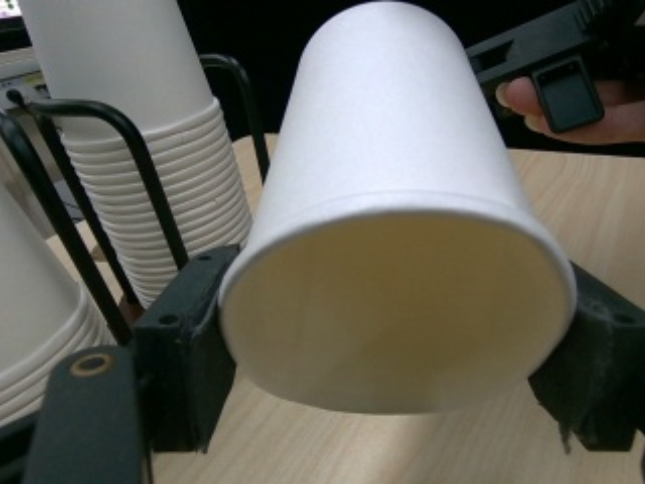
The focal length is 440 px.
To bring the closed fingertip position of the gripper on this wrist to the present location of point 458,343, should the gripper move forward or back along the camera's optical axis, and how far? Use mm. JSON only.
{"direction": "back", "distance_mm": 39}

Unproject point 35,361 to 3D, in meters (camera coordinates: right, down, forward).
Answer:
(-0.102, 0.043, 0.158)

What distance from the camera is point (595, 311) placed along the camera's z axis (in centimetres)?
6.7

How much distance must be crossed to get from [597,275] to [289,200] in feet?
0.746

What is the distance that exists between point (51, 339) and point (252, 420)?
84mm

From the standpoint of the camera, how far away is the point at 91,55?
0.172 meters

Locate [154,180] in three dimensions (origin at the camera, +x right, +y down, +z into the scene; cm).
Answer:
(-6.7, -2.5, 17.7)

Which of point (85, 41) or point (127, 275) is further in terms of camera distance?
point (127, 275)

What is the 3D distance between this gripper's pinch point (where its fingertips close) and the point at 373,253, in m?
0.053

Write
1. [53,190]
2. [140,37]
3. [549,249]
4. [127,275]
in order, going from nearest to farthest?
[549,249] → [53,190] → [140,37] → [127,275]

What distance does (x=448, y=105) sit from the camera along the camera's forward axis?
0.242 feet

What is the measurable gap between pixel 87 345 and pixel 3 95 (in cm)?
136.7

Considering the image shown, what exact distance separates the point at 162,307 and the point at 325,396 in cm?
3.6

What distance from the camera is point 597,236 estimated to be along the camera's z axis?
0.259m

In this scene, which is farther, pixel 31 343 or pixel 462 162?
pixel 31 343

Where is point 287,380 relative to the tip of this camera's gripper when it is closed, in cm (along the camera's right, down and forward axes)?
(-2.1, 1.9, -2.9)

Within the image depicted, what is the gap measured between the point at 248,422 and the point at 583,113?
0.590 feet

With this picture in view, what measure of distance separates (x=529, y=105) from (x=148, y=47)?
0.153 metres

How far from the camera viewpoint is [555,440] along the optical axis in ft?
0.519

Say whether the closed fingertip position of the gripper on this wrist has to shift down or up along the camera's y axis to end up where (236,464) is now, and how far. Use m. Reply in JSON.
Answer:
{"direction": "down", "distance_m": 0.080}

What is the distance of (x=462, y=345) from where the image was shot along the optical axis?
74 millimetres

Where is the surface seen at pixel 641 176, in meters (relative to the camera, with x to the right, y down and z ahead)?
(0.237, -0.049, 0.313)

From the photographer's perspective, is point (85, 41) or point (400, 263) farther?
point (85, 41)

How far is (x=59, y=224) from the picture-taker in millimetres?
155

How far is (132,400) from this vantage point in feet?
0.193

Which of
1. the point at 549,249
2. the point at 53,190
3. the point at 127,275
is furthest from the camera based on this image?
the point at 127,275

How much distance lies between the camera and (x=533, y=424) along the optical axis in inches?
6.50
